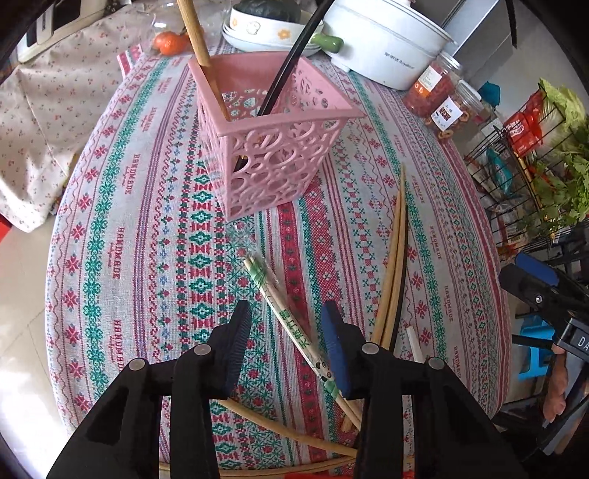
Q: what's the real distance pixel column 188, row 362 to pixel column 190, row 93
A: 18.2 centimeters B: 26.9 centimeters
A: B
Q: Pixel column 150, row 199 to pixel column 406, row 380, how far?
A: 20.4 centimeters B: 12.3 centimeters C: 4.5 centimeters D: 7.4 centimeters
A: A
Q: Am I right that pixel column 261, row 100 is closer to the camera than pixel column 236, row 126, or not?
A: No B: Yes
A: A
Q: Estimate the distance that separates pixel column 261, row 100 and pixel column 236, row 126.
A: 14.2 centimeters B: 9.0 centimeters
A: B
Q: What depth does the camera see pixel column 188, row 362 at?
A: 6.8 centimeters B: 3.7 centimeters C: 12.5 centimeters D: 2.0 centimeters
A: A
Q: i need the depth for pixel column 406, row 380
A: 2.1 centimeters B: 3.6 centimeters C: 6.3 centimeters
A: C
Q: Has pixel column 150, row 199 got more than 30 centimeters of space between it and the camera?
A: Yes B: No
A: B
